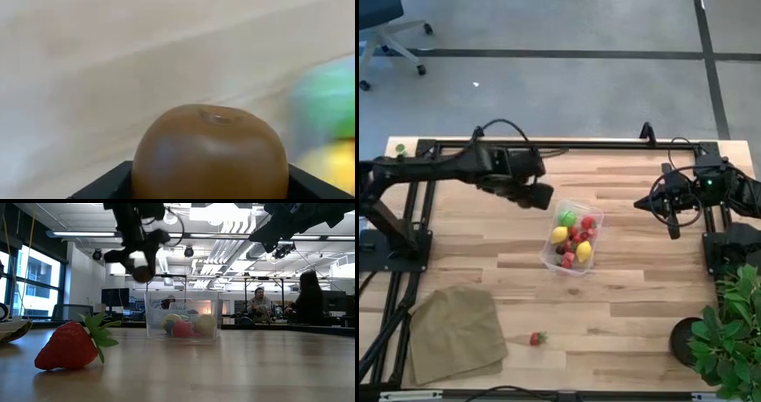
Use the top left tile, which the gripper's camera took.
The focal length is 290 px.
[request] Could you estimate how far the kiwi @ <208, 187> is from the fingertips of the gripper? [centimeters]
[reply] 3.1 centimeters
